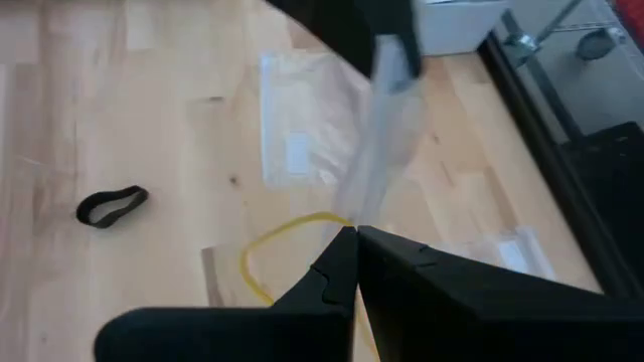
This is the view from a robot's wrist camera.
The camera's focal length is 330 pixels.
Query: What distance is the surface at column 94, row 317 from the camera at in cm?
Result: About 25.8 cm from the camera.
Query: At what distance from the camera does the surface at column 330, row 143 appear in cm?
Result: Looks like 33.9 cm.
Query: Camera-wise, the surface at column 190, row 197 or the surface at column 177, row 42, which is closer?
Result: The surface at column 190, row 197 sits closer.
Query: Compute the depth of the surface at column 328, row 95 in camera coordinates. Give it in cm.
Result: Looks like 36.0 cm.
